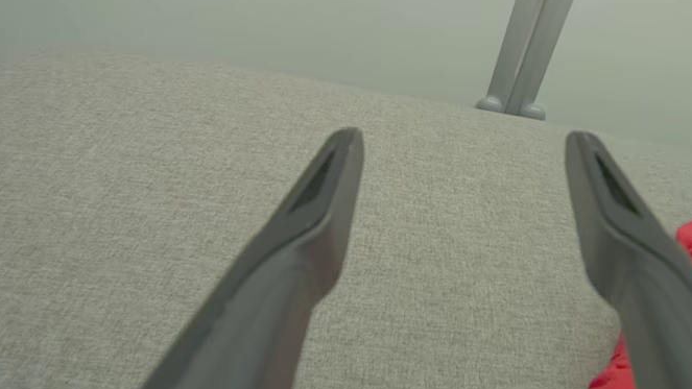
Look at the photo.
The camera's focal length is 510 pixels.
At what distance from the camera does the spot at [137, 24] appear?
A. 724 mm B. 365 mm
A.
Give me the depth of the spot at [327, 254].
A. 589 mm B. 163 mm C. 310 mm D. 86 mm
D.
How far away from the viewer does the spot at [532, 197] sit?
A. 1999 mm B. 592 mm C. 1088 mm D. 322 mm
D.
